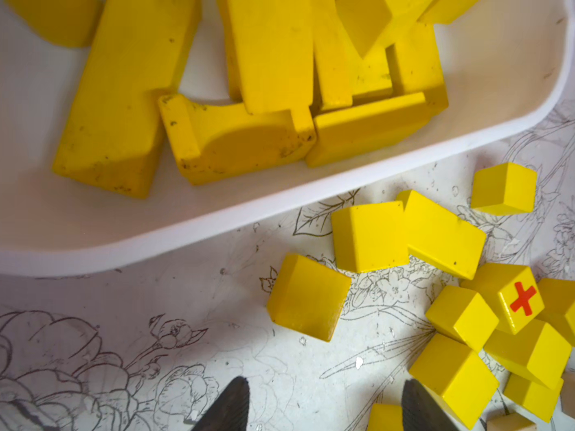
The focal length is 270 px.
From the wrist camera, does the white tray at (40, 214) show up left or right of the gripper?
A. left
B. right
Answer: A
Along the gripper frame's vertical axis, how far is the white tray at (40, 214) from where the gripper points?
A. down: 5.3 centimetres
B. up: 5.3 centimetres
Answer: B
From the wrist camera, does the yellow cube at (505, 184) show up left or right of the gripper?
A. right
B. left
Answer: A
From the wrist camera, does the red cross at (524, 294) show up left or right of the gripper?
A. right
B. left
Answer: A
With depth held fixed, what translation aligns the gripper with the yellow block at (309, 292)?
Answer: Left: 0.8 centimetres, up: 1.3 centimetres.
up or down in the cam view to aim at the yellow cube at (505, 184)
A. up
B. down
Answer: A
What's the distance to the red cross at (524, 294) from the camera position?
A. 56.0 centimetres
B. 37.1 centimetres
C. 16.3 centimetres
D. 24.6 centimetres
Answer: C
